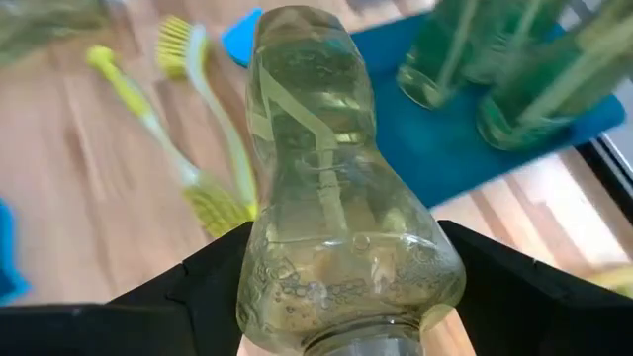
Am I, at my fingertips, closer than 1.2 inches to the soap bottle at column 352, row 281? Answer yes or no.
no
